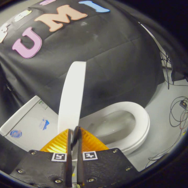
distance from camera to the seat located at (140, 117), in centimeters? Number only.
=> 31.7
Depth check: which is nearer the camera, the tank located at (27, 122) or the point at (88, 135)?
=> point at (88, 135)
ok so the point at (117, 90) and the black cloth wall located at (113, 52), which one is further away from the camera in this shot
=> point at (117, 90)
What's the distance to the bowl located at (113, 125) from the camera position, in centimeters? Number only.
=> 45.7
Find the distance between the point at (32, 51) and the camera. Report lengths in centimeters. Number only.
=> 49.4
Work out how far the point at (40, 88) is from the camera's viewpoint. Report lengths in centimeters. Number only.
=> 65.3
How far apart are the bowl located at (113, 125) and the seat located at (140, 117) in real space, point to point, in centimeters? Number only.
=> 19.0
